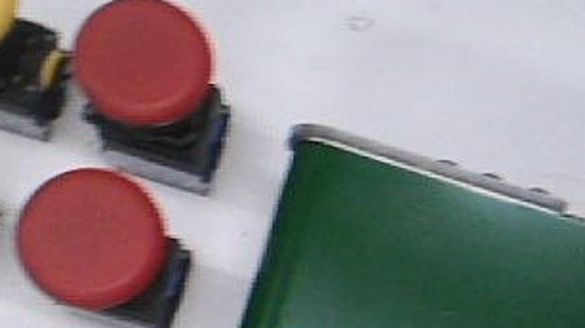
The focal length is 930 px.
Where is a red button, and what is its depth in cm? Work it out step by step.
Location: (143, 56)
Edges: (73, 61), (212, 61)
Span in pixels = 212 - 73 = 139 px
Physical span ≈ 3.7 cm
Depth = focal length × physical span / span in pixels = 930 × 3.7 / 139 = 24.8 cm
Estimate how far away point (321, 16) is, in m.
0.347
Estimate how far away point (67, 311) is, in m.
0.305
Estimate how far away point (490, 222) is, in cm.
26.5
